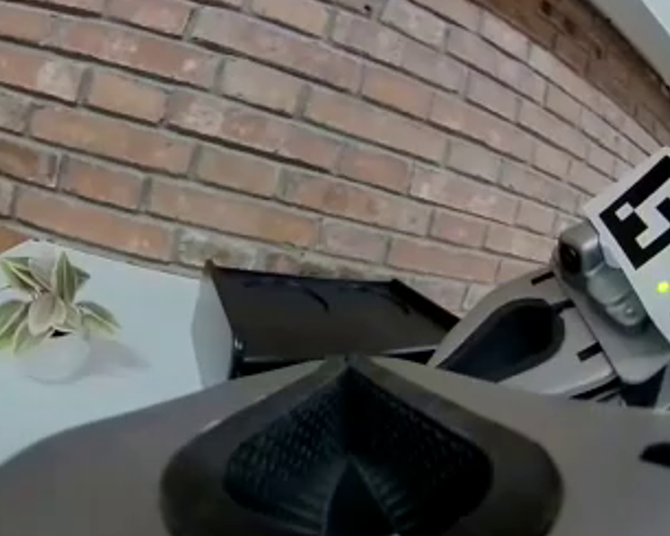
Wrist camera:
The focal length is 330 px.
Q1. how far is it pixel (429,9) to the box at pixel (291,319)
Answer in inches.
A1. 19.0

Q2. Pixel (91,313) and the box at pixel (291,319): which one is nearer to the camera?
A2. pixel (91,313)

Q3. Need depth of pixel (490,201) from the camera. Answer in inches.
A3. 21.3

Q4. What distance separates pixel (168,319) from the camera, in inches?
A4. 13.5

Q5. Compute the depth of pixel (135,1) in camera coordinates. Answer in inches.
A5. 11.7

